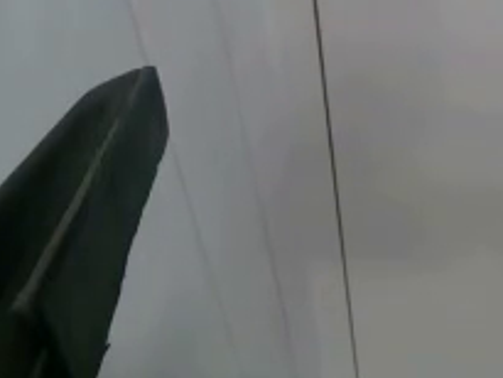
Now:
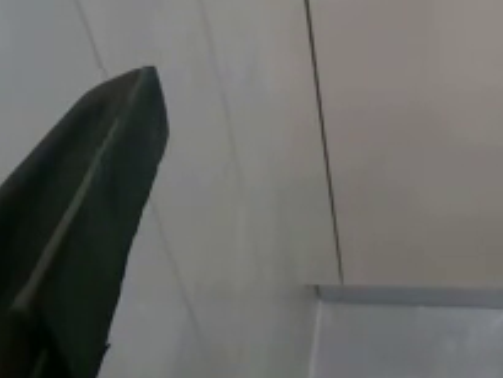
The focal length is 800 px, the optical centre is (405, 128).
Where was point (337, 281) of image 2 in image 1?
out of view
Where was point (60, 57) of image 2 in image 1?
[216, 366]
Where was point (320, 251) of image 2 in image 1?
[342, 361]
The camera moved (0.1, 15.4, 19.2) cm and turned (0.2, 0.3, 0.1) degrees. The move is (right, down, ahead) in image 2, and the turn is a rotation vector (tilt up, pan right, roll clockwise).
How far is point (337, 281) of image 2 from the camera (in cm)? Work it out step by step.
In image 1: out of view, so can't triangulate
Depth by eye ~ 71.7 cm
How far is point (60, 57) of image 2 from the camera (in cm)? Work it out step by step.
In image 1: (216, 366)
Lens distortion: small
Corrected for the turn = (216, 366) rotated by (-0.2, -0.3, -0.1) degrees = (212, 370)
Parallax in y = 370 - 57 = 313 px
Pixels from centre = 370 - 128 = 242 px
Depth = (focal length * move down - pixels from centre * move ahead) / parallax = (800 * 15.4 - 242 * 19.2) / 313 = (12320 - 4646.4) / 313 = 7673.6 / 313 = 24.5 cm
